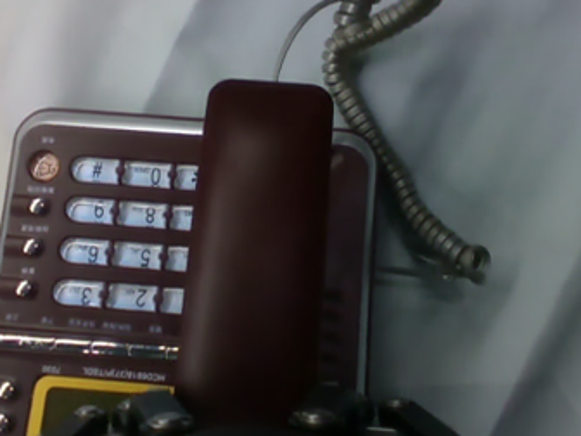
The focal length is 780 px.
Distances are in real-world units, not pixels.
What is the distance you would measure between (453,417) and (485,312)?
0.167ft

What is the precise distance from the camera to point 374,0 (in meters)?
0.338

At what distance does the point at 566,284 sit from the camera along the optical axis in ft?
1.218

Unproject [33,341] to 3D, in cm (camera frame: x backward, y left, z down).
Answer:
(-32.8, 10.8, 5.2)

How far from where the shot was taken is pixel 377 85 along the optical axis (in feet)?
1.225

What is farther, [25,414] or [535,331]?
[535,331]

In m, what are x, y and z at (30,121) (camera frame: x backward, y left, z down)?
(-0.349, 0.118, -0.044)

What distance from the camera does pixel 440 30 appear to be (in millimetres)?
373

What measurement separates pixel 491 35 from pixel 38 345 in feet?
0.819

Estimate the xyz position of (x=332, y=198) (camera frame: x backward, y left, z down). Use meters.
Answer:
(-0.343, -0.019, -0.009)

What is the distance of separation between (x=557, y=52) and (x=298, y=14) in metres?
0.124

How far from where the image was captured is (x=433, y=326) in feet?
1.220

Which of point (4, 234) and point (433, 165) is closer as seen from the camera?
point (4, 234)

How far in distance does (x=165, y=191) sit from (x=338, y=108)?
0.093 m

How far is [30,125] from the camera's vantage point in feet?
1.145

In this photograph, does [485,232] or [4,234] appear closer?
[4,234]

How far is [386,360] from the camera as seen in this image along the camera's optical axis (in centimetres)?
37.2

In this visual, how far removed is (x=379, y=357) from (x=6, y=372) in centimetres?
16.7

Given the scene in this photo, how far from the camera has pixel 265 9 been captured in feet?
1.227

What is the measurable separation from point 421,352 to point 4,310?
0.189 meters

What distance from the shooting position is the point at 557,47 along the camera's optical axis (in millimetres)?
372
